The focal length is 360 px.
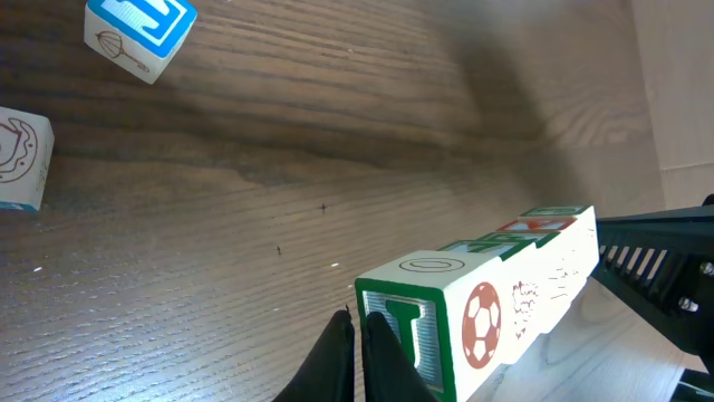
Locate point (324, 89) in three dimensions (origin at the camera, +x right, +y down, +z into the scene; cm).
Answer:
(-2.3, -7.1, 23.1)

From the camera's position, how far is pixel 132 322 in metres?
0.156

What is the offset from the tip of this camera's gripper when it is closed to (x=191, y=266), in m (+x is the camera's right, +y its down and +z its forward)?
(-0.080, -0.003, 0.077)

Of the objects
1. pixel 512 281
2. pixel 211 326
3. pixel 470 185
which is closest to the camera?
pixel 512 281

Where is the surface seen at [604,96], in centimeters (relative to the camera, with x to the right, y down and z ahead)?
(38.8, -16.7, 57.0)

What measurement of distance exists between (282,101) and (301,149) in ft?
0.098

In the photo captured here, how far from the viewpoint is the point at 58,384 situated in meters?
0.139

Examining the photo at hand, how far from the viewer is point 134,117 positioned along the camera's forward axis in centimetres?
16.4

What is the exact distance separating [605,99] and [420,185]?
18.77 inches

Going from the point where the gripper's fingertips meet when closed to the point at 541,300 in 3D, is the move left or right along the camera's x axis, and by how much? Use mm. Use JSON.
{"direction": "right", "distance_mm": 63}

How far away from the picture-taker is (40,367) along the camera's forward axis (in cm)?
13.6

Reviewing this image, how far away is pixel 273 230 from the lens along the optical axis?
20.1 centimetres

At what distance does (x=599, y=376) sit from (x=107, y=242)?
553 millimetres

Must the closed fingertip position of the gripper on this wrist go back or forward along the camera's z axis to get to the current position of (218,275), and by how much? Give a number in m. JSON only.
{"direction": "forward", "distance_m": 0.085}

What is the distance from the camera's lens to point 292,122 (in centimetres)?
21.5

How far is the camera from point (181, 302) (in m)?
0.169

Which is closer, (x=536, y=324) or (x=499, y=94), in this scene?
(x=536, y=324)

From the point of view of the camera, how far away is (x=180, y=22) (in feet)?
0.493

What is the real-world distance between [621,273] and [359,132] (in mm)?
174

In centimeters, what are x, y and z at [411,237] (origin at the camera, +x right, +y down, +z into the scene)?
(3.8, 2.6, 26.7)

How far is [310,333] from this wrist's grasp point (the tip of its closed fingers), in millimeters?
124

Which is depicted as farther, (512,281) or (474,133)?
(474,133)

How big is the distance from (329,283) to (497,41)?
1.015 ft

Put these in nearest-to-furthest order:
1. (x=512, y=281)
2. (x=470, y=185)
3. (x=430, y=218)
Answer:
(x=512, y=281) < (x=430, y=218) < (x=470, y=185)

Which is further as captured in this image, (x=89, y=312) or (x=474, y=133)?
(x=474, y=133)

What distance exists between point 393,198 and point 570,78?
0.387 metres

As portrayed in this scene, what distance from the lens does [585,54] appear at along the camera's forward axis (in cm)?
53.7
